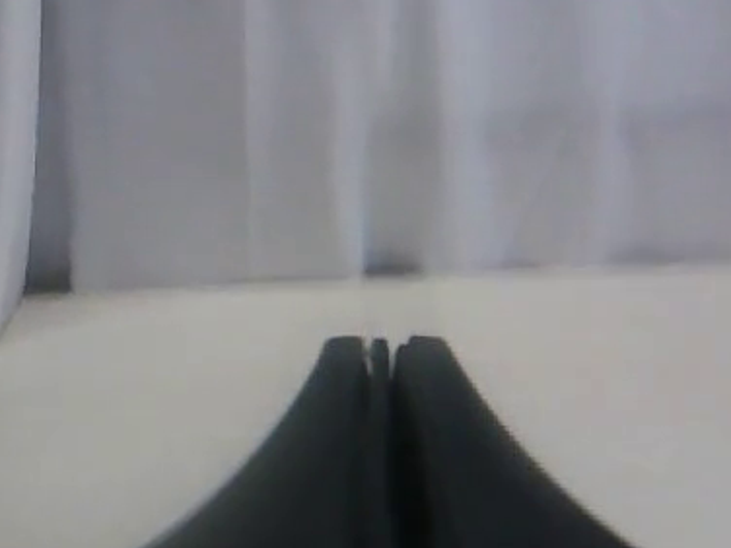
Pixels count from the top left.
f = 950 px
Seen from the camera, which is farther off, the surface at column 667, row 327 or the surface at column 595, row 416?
the surface at column 667, row 327
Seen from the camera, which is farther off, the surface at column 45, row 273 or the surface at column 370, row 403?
the surface at column 45, row 273
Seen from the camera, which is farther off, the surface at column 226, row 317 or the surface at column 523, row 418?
the surface at column 226, row 317
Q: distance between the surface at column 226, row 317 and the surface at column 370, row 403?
0.582 m
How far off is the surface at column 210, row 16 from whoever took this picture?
0.617 m
